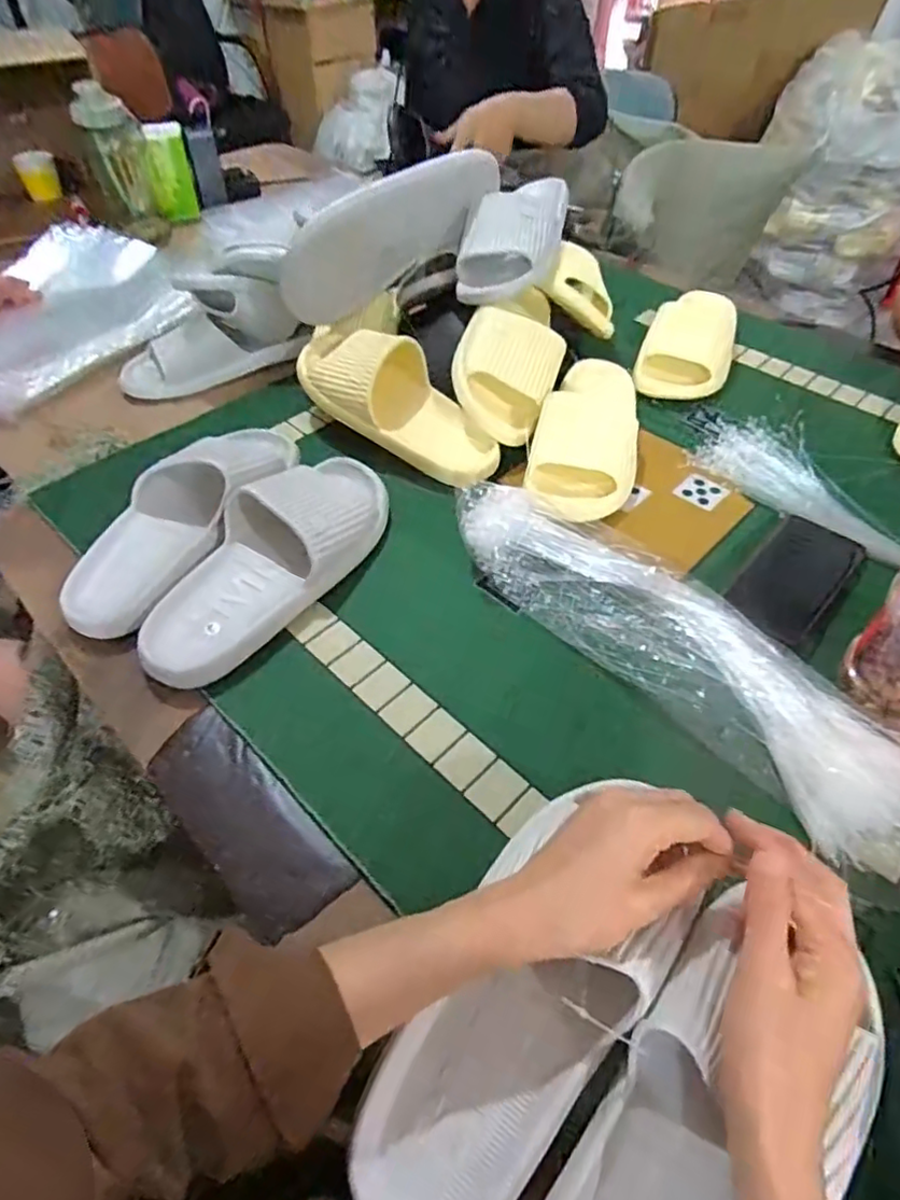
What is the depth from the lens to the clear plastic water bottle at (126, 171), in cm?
112.2
